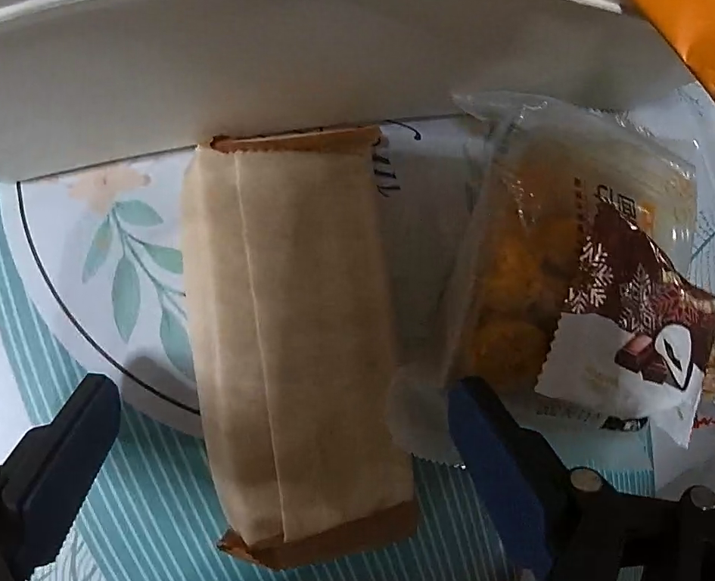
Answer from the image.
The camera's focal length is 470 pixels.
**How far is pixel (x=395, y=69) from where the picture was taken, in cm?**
10.5cm

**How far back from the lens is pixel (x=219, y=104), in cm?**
10.1cm

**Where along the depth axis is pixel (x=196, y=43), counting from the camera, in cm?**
7.0cm

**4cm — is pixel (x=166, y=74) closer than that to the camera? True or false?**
False

